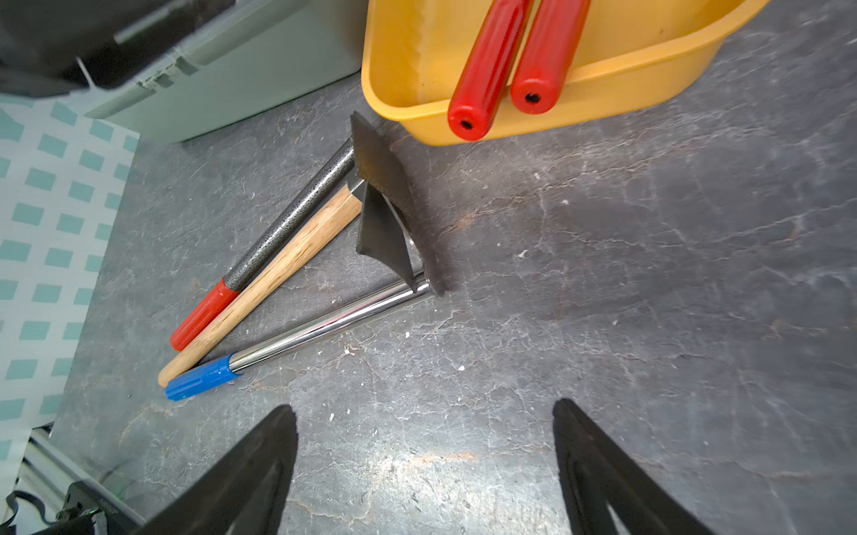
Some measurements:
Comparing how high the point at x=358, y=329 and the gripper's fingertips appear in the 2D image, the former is higher.
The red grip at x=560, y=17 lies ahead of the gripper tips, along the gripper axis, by 13.1 centimetres.
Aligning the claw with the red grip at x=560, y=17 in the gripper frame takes 7.2 centimetres to the right and 12.3 centimetres up.
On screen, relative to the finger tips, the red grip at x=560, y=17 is higher.
